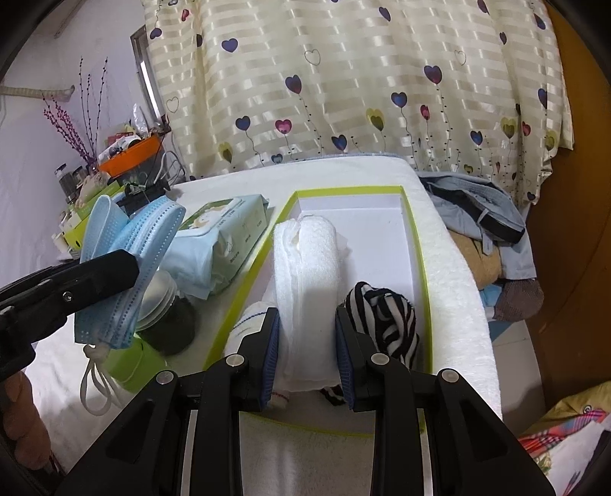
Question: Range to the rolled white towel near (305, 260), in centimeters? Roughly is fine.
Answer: 13 cm.

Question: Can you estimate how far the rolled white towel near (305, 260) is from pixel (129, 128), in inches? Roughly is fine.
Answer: 42 in.

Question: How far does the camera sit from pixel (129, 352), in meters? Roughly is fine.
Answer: 0.14 m.

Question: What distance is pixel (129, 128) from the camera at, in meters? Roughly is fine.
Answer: 0.67 m.

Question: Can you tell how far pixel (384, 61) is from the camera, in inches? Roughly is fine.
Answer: 17 in.

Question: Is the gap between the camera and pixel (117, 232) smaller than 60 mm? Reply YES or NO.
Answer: NO.

